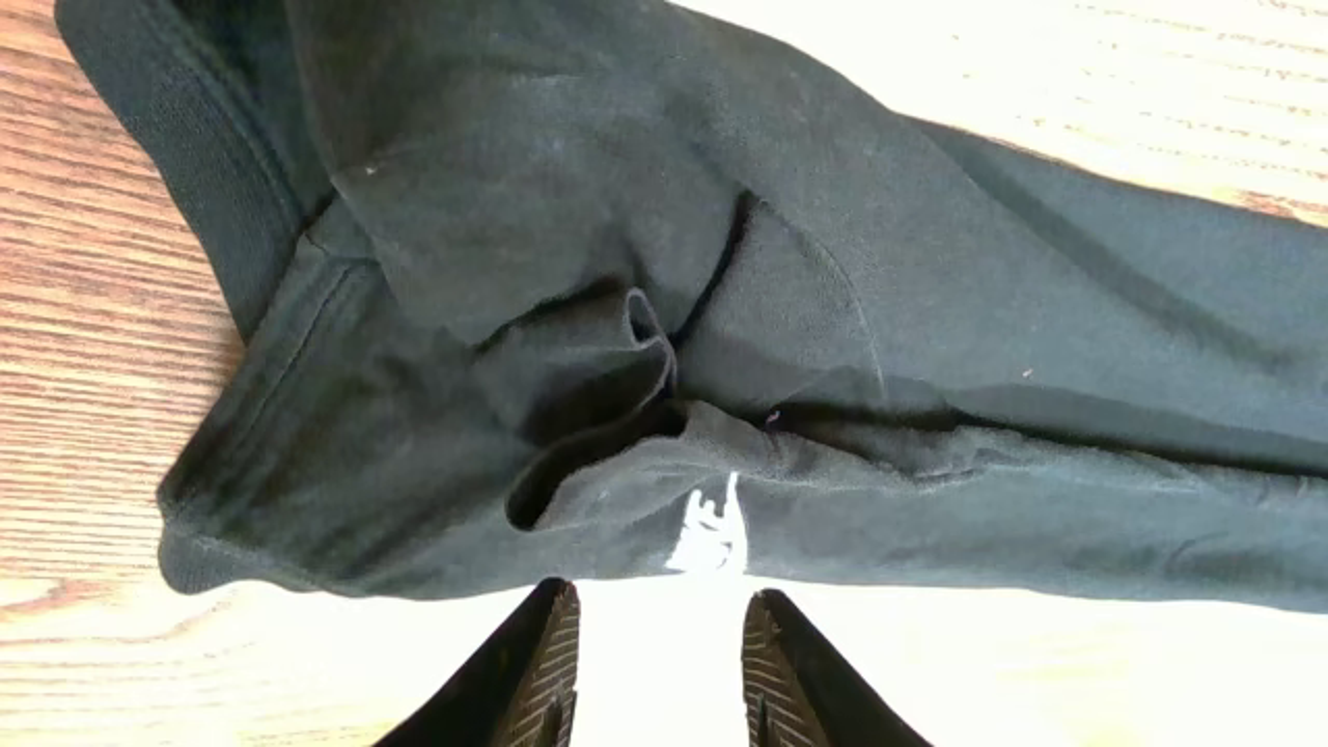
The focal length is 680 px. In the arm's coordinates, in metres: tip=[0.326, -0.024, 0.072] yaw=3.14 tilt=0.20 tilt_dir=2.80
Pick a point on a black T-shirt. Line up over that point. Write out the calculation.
Black T-shirt: pixel (685, 320)
Spot straight below the gripper: (603, 358)
Gap right in the image ≈ 0.021 m
Gap up in the image ≈ 0.006 m
Image right, in the arm's axes = (cos(yaw), sin(yaw)) = (cos(3.14), sin(3.14)) = (-1.000, 0.002)
Image up, in the arm's axes = (-sin(yaw), cos(yaw)) = (-0.002, -1.000)
Move = gap right × image right + gap up × image up = 0.021 × (-1.000, 0.002) + 0.006 × (-0.002, -1.000) = (-0.021, -0.006) m
New position = tip + move = (0.326, -0.024) + (-0.021, -0.006) = (0.305, -0.030) m
Length of the move = √((-0.021)² + (-0.006)²) = 0.022 m
Lined up before the move (within 0.02 m)? 0.022 ≥ 0.02, so no
